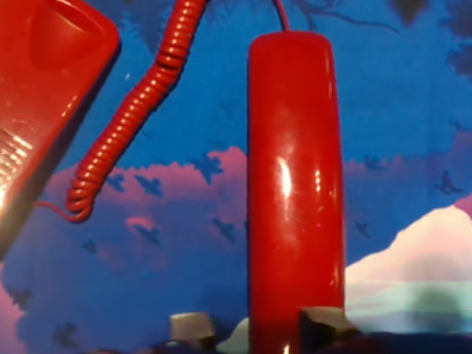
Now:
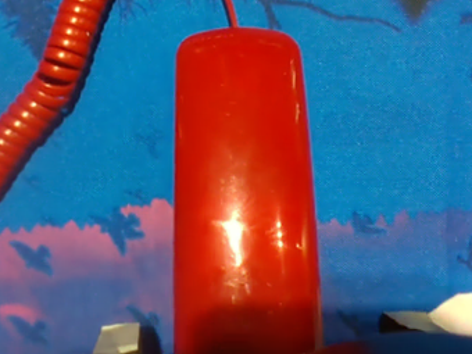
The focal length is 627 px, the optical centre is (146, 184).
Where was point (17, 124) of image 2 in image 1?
[142, 95]
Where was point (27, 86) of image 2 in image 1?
[148, 71]
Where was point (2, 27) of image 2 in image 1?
[129, 31]
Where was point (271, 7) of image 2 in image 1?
[310, 16]
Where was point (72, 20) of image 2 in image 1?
[178, 26]
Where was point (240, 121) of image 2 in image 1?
[294, 92]
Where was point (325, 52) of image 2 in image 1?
[347, 46]
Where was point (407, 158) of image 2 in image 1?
[402, 118]
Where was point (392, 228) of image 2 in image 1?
[391, 166]
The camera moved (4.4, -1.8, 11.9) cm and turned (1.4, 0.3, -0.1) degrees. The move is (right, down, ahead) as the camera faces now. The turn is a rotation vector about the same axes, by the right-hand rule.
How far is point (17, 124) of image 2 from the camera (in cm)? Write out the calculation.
Match in image 1: (142, 95)
Lens distortion: small
Corrected for the turn = (142, 95) rotated by (-1.4, -0.3, 0.1) degrees = (139, 111)
Parallax in x = 139 − 17 = 122 px
Pixels from centre = 139 − 146 = -7 px
Depth = (focal length × move right − pixels from centre × move ahead) ÷ parallax = (627 × 4.4 − (-7) × 11.9) ÷ 122 = (2758.8 − (-83.3)) ÷ 122 = 2842.1 ÷ 122 = 23.3 cm
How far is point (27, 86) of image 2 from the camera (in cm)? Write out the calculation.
Match in image 1: (148, 71)
Lens distortion: small
Corrected for the turn = (148, 71) rotated by (-1.4, -0.3, 0.1) degrees = (145, 87)
Parallax in x = 145 − 27 = 118 px
Pixels from centre = 145 − 146 = -1 px
Depth = (focal length × move right − pixels from centre × move ahead) ÷ parallax = (627 × 4.4 − (-1) × 11.9) ÷ 118 = (2758.8 − (-11.9)) ÷ 118 = 2770.7 ÷ 118 = 23.5 cm
